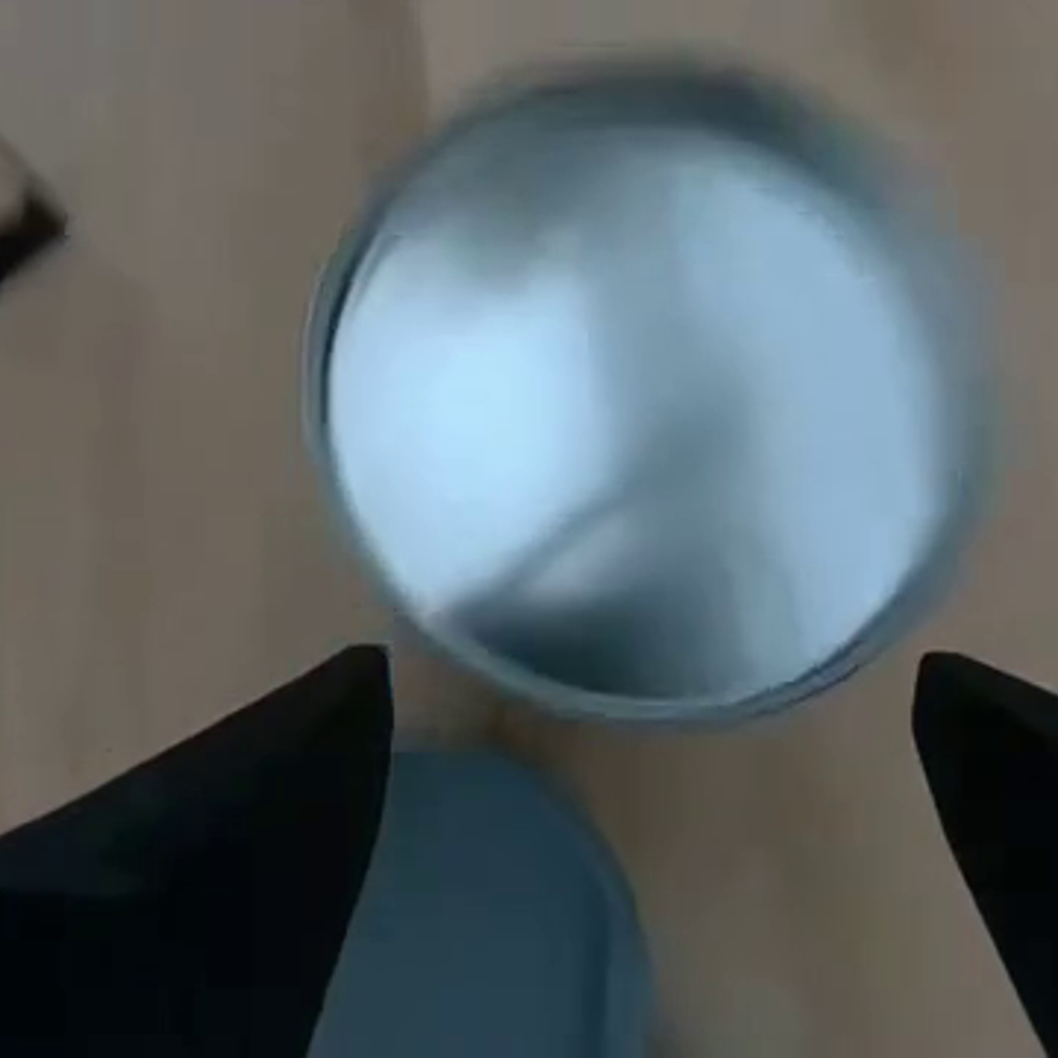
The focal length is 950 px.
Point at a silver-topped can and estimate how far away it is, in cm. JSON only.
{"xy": [642, 442], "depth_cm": 10.1}
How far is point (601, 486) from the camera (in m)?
0.10
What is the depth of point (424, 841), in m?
0.17
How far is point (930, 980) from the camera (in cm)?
17.8
